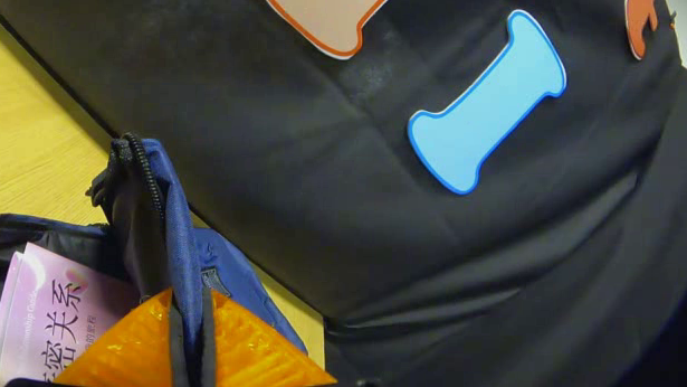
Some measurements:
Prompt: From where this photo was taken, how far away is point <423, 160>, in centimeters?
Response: 54.2 cm.

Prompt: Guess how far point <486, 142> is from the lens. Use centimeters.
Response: 54.5 cm.

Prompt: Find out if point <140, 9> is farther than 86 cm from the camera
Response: No.

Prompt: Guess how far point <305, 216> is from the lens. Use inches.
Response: 22.7 in, roughly.

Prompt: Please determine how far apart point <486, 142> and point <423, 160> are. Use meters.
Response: That's roughly 0.114 m.

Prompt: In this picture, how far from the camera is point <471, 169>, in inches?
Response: That's 22.4 in.

